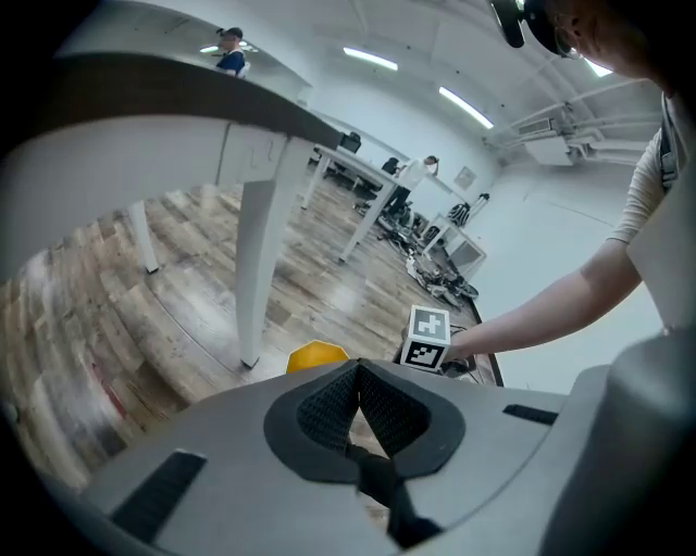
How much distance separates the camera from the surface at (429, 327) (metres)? 0.239
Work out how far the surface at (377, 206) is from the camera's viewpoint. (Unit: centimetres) 112.8
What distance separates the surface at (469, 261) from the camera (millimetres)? 3077
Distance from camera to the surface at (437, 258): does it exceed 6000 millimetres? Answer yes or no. No.
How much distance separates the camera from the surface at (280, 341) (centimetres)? 69.9
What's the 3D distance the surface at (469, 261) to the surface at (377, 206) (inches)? 116.4
